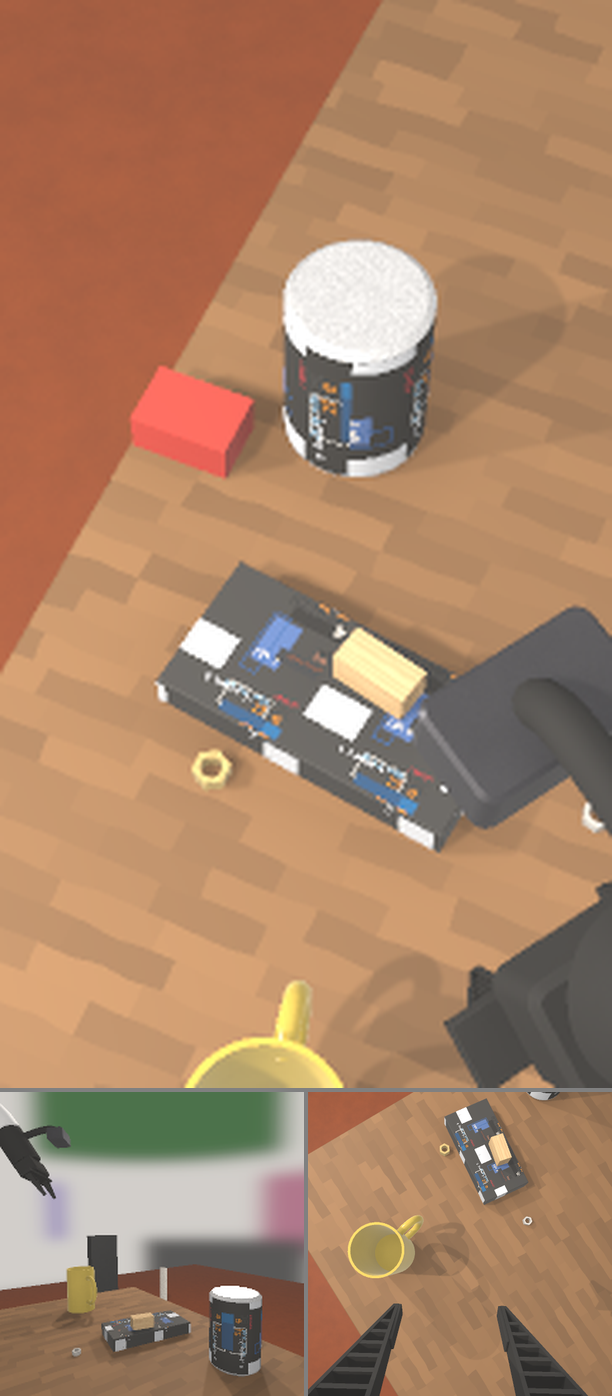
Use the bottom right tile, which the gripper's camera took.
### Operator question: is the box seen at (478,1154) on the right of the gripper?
yes

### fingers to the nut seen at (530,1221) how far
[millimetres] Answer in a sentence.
Right now, the nut seen at (530,1221) is 317 mm from the gripper tips.

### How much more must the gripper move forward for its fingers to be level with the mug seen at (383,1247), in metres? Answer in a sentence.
Measured along the approach axis, the fingertips are short of the mug seen at (383,1247) by 0.246 m.

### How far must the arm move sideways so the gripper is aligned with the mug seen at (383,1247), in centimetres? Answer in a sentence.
To line the gripper up with the mug seen at (383,1247), it needs to move 11.1 cm left.

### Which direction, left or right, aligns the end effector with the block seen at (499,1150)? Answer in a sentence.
With respect to the fingers, the block seen at (499,1150) is located on the right.

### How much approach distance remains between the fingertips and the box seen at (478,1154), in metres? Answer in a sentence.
The box seen at (478,1154) lies ahead of the gripper tips, along the gripper axis, by 0.318 m.

